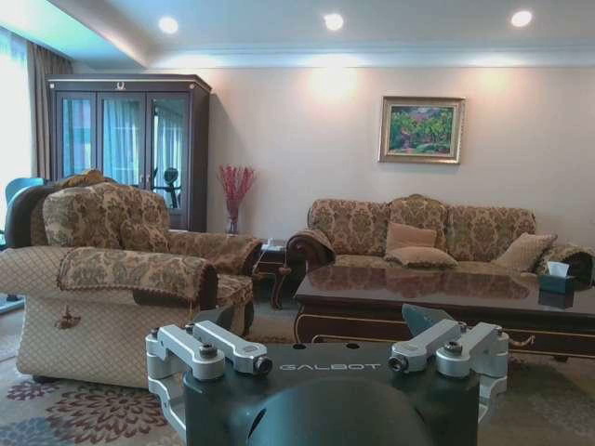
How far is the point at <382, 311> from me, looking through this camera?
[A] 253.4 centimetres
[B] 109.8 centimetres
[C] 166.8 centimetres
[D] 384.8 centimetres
C

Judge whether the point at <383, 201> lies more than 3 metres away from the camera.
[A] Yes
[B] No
A

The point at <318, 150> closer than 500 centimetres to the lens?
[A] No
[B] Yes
B

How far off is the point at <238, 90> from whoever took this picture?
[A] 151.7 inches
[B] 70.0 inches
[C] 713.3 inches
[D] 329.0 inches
A

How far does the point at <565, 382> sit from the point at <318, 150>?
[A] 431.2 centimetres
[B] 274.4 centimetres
B

